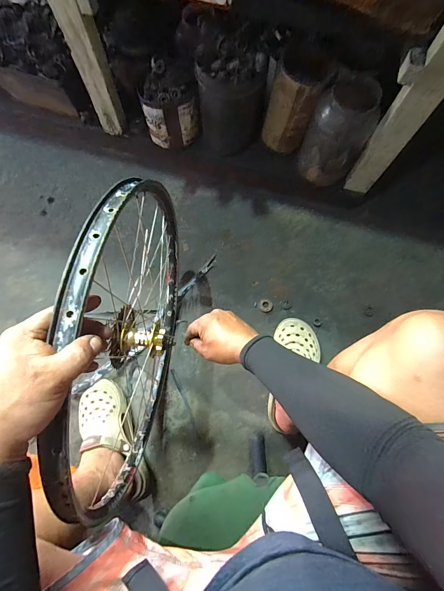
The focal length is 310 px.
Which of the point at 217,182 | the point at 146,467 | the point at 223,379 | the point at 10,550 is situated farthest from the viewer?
the point at 217,182

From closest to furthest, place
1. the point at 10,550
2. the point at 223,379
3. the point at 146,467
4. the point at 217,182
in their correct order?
1. the point at 10,550
2. the point at 146,467
3. the point at 223,379
4. the point at 217,182

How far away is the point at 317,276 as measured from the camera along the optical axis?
0.927 m

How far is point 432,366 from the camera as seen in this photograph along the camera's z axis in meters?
0.354

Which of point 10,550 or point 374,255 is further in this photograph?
point 374,255

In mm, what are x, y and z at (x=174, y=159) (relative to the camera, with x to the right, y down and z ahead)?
(-150, -429, 977)

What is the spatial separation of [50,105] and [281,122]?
65.3 centimetres

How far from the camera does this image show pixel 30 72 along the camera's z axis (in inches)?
31.74

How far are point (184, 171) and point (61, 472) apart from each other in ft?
2.874

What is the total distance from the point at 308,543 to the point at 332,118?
0.778 meters

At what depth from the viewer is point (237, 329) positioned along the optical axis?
0.510 meters

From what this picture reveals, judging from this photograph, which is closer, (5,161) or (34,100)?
(34,100)

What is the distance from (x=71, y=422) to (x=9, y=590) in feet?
1.949

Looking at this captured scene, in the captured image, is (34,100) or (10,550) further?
(34,100)

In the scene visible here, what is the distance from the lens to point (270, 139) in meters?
0.886

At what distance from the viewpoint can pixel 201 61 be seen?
71.9 cm

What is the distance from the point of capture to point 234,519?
495mm

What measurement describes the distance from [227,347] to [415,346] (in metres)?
0.255

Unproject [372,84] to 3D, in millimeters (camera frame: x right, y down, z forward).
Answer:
(318, -448, 658)

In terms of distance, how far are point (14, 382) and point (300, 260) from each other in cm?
80.8

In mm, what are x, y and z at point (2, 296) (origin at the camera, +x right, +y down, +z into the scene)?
(-637, 4, 901)

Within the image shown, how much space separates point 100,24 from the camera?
2.615 ft

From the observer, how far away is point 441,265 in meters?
0.899
